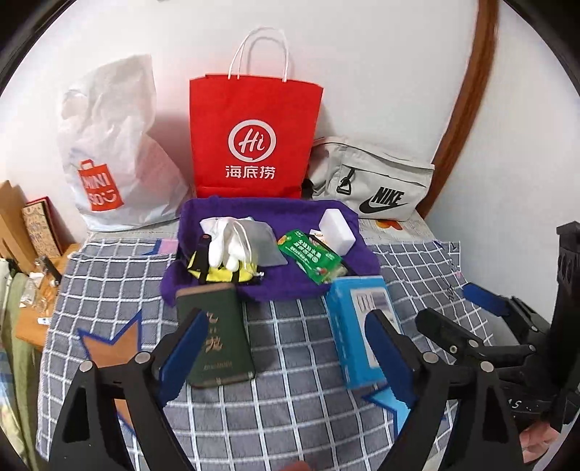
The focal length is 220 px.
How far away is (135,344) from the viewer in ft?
0.800

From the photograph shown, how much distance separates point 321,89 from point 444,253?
0.504 metres

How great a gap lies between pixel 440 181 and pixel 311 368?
720 millimetres

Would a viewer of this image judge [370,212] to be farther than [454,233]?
No

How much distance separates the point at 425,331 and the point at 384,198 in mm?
424

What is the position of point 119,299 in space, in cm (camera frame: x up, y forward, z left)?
(-7.8, 28.3, 27.2)

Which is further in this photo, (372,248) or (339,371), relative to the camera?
(372,248)

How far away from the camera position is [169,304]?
29.4 cm

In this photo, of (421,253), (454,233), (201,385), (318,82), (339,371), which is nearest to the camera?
(201,385)

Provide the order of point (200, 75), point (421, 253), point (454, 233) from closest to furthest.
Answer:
point (200, 75) → point (421, 253) → point (454, 233)

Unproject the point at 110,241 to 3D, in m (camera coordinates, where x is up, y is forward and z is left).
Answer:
(0.020, 0.342, 0.351)

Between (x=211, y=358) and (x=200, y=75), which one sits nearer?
(x=211, y=358)

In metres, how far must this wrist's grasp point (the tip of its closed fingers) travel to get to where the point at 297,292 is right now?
0.198

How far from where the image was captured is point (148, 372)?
62 mm

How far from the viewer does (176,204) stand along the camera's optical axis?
15.87 inches

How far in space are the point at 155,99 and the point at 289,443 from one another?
538 millimetres

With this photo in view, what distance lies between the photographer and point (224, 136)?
0.348 meters

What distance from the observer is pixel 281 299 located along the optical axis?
33.1 cm

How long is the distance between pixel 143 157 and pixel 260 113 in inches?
8.19

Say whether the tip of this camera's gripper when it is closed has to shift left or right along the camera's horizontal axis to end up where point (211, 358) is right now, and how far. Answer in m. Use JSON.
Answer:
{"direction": "left", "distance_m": 0.080}

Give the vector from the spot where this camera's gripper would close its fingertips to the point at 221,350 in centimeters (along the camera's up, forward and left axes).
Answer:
(-7.2, 8.8, 7.0)

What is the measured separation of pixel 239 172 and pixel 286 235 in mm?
155

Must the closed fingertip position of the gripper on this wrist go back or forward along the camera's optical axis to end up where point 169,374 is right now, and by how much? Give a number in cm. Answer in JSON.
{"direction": "back", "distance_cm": 6.5}

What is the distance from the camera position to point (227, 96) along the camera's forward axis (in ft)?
0.960

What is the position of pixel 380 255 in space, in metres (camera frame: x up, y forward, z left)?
(-0.007, 0.446, -0.200)

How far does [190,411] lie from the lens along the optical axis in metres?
0.206

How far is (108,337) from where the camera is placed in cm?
23.6
